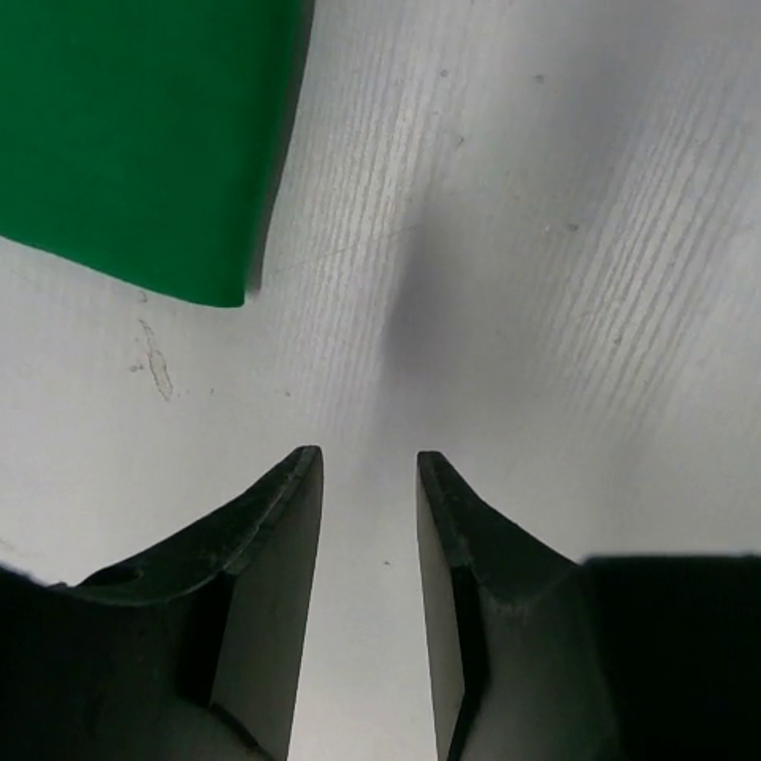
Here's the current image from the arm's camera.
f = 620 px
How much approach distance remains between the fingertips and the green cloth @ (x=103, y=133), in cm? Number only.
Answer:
8.7
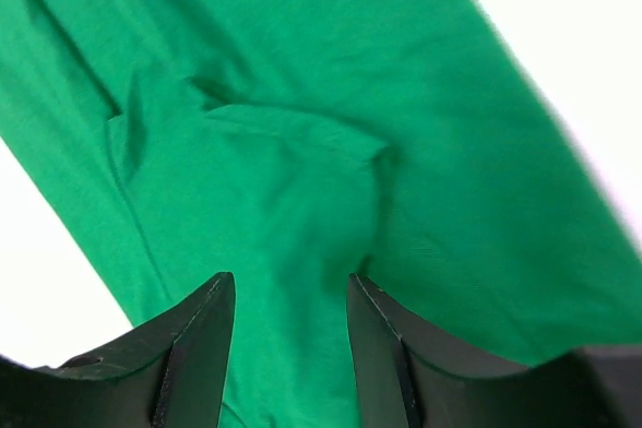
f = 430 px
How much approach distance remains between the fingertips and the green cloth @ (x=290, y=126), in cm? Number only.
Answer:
3.8
